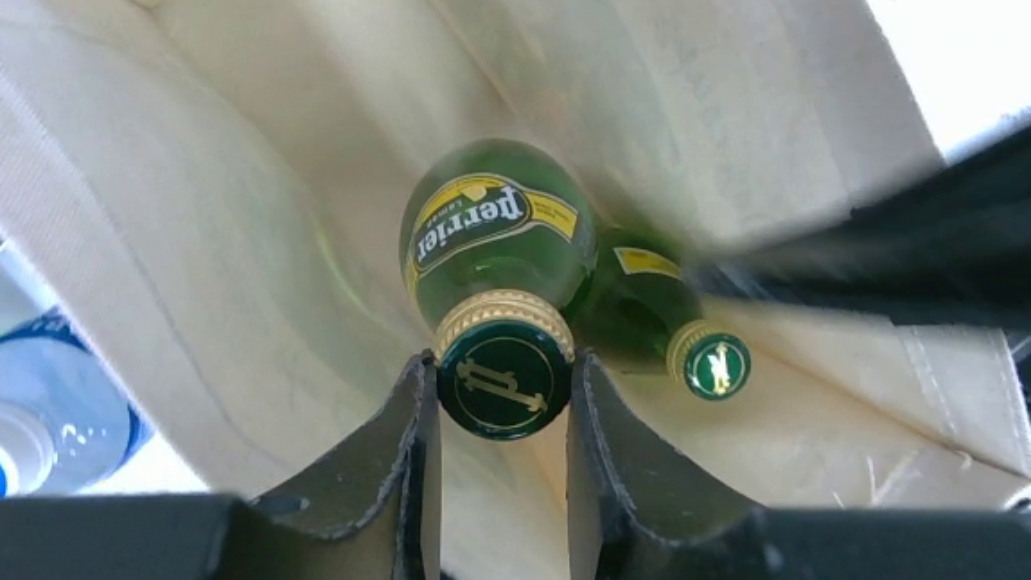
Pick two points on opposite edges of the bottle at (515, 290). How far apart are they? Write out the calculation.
True size ≈ 4.9 cm
Opposite edges: (408, 290), (584, 290)
Size in the image = 584 - 408 = 176 px
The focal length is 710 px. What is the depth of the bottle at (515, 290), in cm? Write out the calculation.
Distance from the camera = focal length · true size / size in the image = 710 · 4.9 / 176 = 19.8 cm
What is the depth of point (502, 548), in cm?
22.3
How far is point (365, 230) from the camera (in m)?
0.40
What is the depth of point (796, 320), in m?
0.25
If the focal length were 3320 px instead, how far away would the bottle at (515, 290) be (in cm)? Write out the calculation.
Distance from the camera = focal length · true size / size in the image = 3320 · 4.9 / 176 = 92.4 cm
